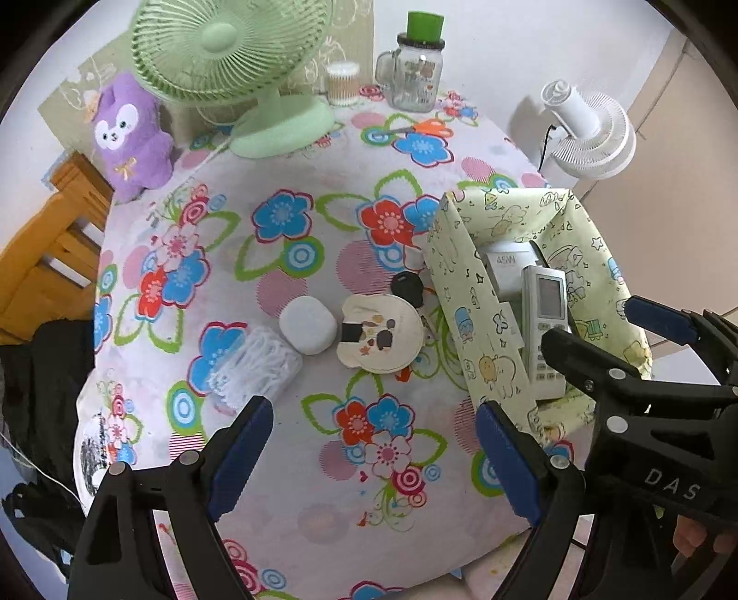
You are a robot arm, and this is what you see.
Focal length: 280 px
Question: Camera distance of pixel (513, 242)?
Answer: 27.6 cm

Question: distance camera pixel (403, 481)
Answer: 22.4 cm

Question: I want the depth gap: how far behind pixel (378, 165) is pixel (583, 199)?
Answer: 63.9 cm

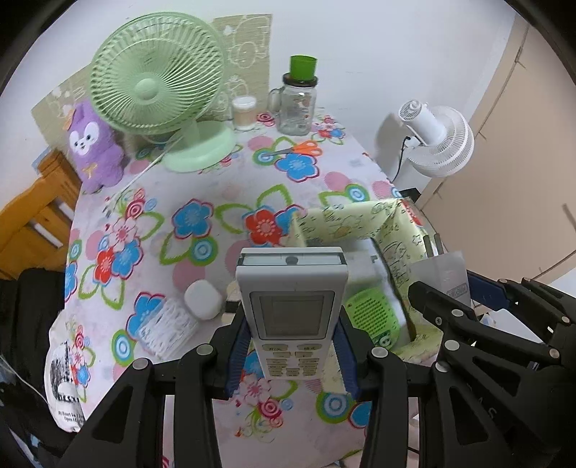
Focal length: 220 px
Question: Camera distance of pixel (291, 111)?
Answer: 39.8 cm

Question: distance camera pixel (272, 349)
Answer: 11.5 cm

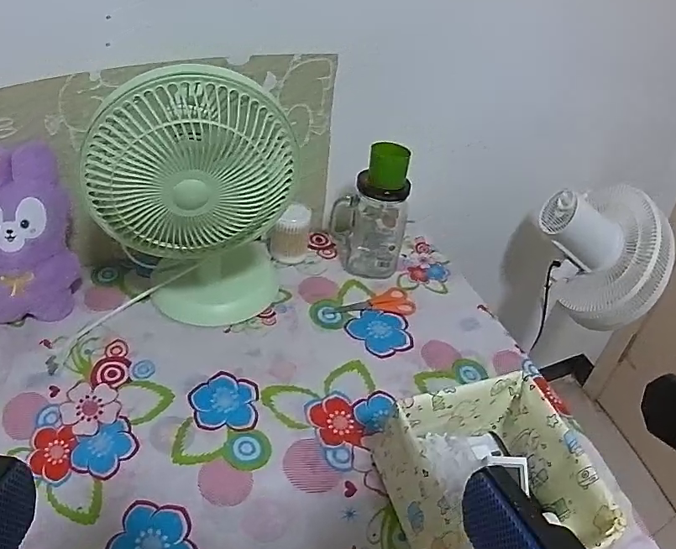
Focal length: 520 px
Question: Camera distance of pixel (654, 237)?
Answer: 81.9 cm

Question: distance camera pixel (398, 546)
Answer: 42.7 cm

